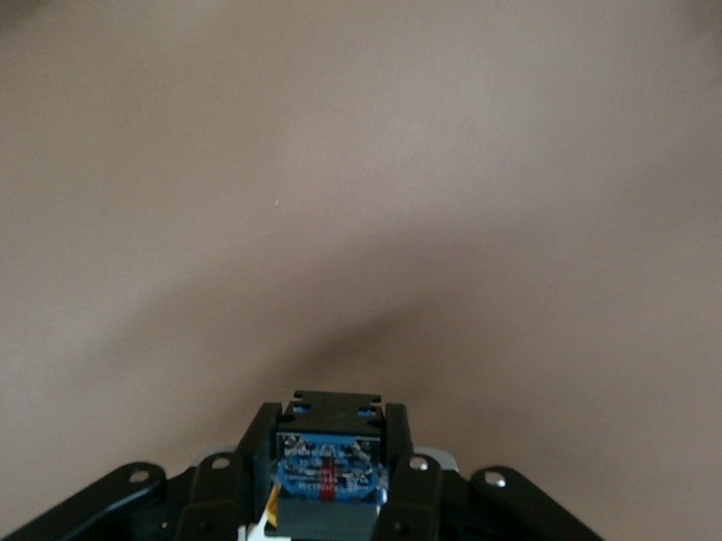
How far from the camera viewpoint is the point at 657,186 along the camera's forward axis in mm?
327

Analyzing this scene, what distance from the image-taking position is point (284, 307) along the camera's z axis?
14.92 inches

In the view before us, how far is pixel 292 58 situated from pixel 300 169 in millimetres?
87

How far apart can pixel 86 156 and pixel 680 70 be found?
0.477m

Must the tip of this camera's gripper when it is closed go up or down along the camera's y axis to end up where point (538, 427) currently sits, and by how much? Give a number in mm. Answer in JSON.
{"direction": "down", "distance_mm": 73}

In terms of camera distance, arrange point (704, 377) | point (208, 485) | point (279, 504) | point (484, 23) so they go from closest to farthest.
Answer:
point (208, 485), point (279, 504), point (484, 23), point (704, 377)

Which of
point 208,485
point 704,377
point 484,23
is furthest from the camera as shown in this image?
point 704,377

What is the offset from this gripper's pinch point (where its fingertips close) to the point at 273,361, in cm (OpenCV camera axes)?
(-7.0, 2.0, 22.5)

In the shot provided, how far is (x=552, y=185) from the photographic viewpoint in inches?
13.23

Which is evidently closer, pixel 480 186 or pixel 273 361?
pixel 480 186

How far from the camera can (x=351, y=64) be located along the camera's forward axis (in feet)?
1.110

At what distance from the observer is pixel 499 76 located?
1.074 feet

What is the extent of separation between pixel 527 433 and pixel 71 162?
461 mm

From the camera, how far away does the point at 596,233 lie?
0.338m

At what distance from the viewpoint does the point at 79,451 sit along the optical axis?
16.99 inches

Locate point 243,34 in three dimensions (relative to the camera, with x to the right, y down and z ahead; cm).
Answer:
(-9.6, -18.9, 34.4)

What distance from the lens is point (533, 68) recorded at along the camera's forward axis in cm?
32.3

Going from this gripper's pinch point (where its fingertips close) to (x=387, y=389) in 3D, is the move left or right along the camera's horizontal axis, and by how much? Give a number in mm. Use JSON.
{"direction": "right", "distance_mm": 31}

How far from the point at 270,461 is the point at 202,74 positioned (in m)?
0.324

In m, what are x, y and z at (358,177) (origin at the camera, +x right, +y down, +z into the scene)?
(-0.005, -0.076, 0.353)

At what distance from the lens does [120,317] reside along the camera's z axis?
0.400 meters

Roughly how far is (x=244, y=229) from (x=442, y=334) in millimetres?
190

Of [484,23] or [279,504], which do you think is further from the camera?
[484,23]

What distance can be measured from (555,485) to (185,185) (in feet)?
1.351

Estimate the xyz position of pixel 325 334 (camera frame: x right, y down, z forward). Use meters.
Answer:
(-0.033, 0.054, 0.379)

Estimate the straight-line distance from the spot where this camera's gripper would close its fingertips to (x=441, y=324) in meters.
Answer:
0.216

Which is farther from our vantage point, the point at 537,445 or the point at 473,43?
the point at 537,445
